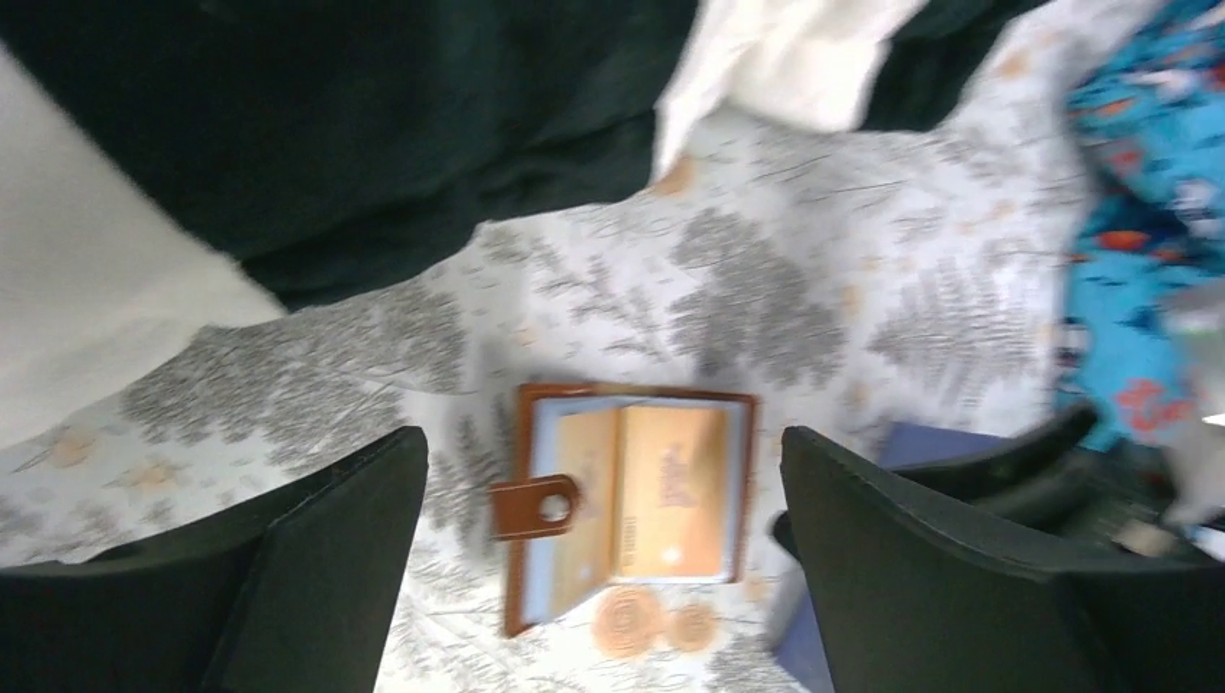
**From the image, estimate how long the orange-gold credit card @ column 673, row 436 really is.**
~0.086 m

